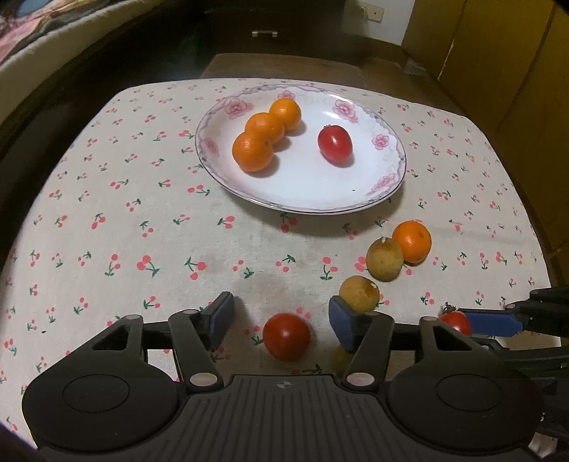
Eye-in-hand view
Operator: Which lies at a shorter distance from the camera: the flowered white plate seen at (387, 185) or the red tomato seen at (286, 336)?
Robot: red tomato
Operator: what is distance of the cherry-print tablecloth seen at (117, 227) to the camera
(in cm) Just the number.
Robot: 18.8
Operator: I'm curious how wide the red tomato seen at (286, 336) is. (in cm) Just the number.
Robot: 2.9
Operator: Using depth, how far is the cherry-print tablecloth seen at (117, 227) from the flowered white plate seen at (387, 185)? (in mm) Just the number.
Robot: 220
